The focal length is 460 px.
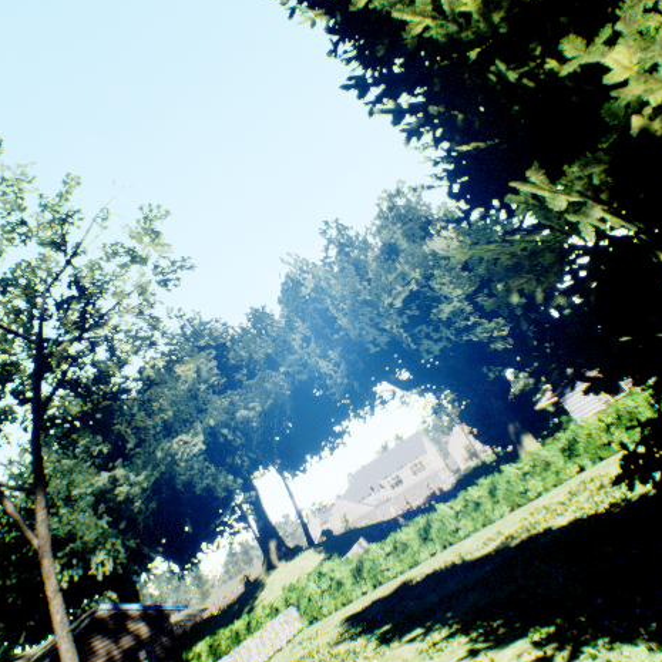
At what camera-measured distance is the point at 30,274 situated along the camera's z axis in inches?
656

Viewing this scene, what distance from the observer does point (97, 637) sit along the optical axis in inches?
1032

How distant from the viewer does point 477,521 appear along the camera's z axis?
78.3 feet

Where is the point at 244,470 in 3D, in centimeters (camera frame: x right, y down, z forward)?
(-970, 1539, 5078)

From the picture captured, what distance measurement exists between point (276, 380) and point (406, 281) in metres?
19.7

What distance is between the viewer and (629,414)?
21955 mm

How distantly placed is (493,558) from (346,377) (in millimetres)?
20042

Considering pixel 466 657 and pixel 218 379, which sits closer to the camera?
pixel 466 657

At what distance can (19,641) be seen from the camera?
33293 millimetres

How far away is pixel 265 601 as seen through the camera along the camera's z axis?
140 ft

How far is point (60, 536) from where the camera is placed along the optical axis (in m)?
32.9

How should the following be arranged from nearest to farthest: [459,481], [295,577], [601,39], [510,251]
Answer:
1. [601,39]
2. [510,251]
3. [295,577]
4. [459,481]

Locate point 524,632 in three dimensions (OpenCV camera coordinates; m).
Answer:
(3.67, 5.73, 9.07)

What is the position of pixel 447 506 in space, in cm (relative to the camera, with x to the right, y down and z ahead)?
(606, 912, 2448)

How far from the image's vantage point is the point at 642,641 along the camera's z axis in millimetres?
6600

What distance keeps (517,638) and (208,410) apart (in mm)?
42459

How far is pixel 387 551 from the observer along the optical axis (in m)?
25.4

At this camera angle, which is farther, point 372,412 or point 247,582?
point 247,582

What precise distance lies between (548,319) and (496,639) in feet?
22.5

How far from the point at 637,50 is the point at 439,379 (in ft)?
101

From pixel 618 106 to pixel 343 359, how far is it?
3120 cm

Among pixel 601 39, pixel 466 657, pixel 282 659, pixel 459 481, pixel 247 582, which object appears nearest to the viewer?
pixel 601 39
